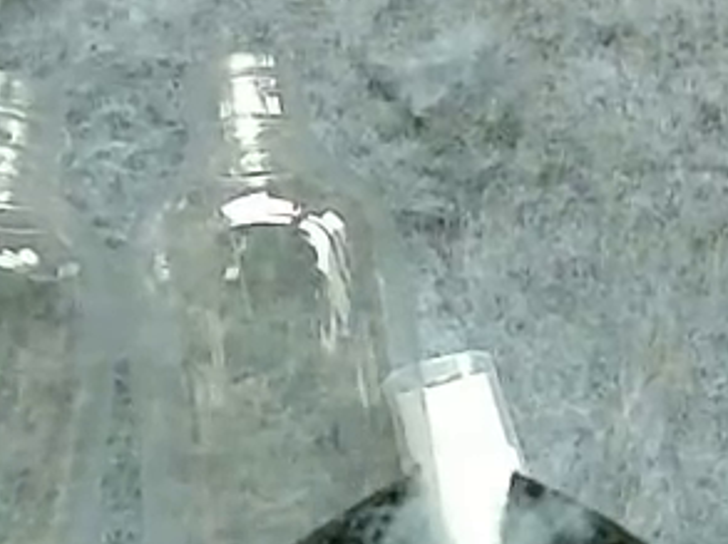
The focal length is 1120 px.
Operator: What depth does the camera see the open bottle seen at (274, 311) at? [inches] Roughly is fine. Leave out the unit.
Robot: 8
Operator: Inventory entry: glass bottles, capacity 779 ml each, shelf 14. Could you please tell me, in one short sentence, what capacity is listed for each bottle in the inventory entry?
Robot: The listed capacity is 779 ml each.
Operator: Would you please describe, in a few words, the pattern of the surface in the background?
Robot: Mottled, speckled grey
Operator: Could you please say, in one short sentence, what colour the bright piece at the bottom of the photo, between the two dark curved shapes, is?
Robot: The bright piece is white.
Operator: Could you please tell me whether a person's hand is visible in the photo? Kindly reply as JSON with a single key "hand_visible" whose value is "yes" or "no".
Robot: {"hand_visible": "no"}
